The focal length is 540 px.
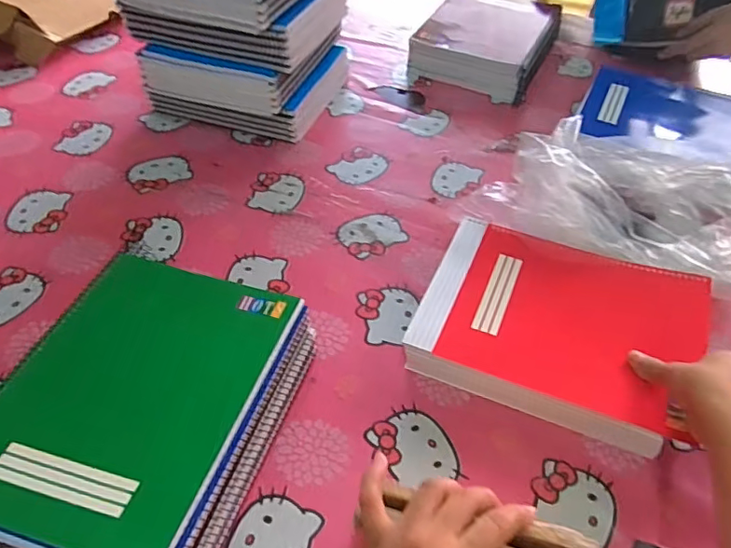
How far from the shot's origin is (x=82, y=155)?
2.673 feet

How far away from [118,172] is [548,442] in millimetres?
667

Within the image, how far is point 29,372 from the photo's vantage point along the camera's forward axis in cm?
47.4

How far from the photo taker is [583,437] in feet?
1.656

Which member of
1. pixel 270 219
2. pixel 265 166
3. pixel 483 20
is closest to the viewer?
pixel 270 219

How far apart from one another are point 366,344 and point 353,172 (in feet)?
0.966

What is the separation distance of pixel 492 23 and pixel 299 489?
89.9 centimetres

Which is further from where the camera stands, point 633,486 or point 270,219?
point 270,219

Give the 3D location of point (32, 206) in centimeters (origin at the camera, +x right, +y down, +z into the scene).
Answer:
(-43.2, -8.8, 73.7)

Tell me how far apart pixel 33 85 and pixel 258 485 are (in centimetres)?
82.5

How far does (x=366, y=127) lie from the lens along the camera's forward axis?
33.50 inches

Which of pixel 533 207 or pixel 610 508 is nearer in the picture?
pixel 610 508

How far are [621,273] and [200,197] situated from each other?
21.48 inches

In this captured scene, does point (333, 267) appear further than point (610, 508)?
Yes

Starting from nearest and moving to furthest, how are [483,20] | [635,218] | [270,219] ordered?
[635,218] → [270,219] → [483,20]

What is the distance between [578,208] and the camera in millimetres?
603

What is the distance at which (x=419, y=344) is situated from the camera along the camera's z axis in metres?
0.530

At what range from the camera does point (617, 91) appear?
812 mm

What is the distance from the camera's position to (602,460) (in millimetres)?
484

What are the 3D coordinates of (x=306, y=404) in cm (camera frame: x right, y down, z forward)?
(-5.7, 12.9, 53.6)

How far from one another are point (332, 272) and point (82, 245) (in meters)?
0.314

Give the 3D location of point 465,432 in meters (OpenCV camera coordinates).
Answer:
(0.097, 0.153, 0.508)

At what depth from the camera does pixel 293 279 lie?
645mm
